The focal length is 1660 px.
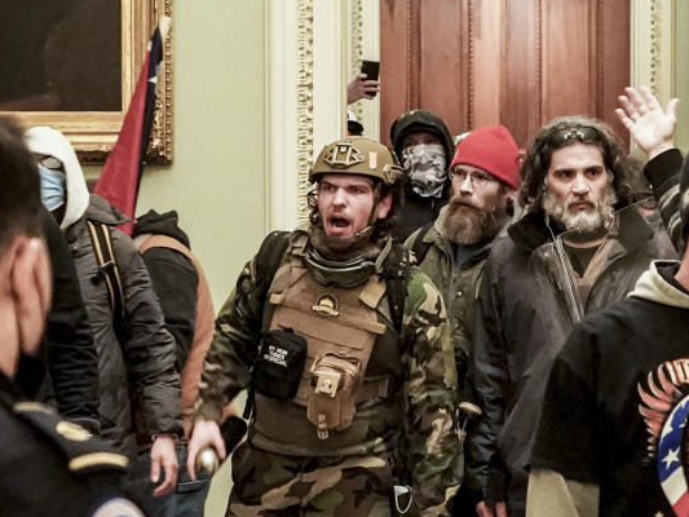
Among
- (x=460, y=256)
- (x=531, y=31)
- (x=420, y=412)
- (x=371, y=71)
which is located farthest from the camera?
(x=531, y=31)

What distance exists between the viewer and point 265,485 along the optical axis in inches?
172

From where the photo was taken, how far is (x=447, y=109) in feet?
34.5

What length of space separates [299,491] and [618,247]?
106 centimetres

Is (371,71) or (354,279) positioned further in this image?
(371,71)

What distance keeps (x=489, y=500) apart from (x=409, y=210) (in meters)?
2.91

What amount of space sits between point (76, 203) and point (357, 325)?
2.57 ft

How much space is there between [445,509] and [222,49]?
2272 mm

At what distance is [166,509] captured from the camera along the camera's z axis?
4.92 meters

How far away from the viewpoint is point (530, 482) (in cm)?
276

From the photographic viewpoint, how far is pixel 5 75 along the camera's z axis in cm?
600

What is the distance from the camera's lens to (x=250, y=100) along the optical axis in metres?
5.96

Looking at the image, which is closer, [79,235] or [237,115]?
[79,235]

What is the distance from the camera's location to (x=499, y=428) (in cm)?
460

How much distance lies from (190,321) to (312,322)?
32.2 inches

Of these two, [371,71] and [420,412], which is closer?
[420,412]

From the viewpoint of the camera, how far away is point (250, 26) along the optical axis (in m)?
5.94

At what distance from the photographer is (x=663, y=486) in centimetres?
268

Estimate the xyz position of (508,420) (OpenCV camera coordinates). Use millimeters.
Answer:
(396, 392, 4022)

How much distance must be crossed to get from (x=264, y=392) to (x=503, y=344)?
2.30 feet

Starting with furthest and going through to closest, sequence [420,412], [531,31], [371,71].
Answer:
[531,31], [371,71], [420,412]

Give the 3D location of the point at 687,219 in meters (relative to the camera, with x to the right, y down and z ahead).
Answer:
(0.59, -0.07, 2.84)

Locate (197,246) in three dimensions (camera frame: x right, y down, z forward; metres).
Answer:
(-0.52, -0.05, 6.02)
